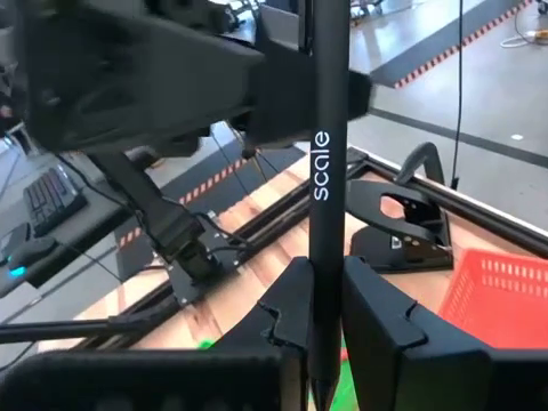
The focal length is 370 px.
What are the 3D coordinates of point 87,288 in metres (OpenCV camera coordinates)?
(-1.253, 0.559, 2.549)

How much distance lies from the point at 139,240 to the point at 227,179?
762mm

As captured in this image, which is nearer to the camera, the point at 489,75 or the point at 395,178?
the point at 395,178

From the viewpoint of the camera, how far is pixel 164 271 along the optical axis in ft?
2.49

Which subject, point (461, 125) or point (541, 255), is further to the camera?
point (461, 125)

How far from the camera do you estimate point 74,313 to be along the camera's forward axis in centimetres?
236.8

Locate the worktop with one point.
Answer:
(281, 260)

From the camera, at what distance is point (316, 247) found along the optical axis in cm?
10.0

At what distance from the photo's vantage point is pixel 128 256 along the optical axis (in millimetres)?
2598

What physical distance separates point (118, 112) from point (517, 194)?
1.75 m

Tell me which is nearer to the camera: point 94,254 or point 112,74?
point 112,74

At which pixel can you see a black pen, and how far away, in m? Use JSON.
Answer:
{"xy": [324, 171], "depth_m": 0.097}

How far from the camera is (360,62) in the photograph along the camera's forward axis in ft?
11.63

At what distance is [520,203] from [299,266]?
1689 mm

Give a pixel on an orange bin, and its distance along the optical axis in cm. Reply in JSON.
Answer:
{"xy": [504, 299], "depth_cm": 41.9}

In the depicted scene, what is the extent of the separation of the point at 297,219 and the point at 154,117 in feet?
1.98

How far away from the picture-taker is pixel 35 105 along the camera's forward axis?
0.369 feet

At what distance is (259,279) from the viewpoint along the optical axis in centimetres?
63.1

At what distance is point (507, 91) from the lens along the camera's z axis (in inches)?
82.59

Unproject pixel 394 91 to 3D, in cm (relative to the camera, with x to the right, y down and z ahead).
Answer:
(91.4, -85.7, 275.2)
